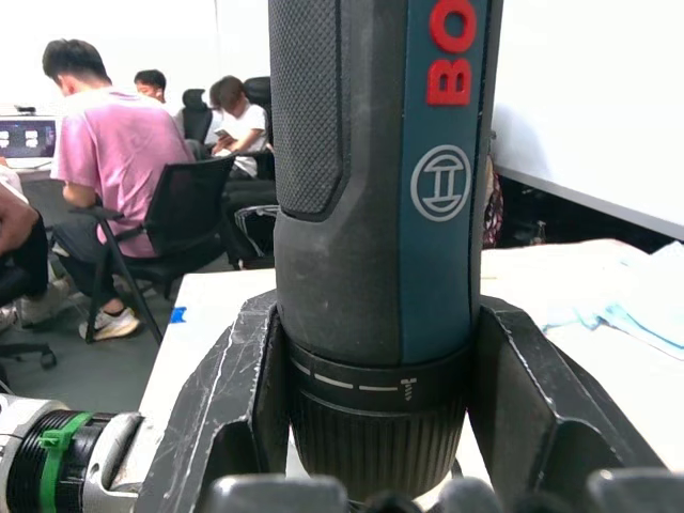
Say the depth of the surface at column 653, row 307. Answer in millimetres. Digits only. 506
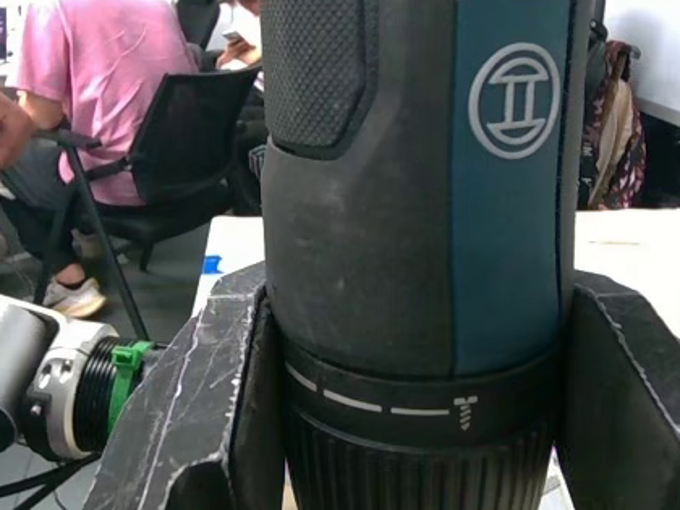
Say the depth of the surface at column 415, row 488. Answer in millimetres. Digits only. 77
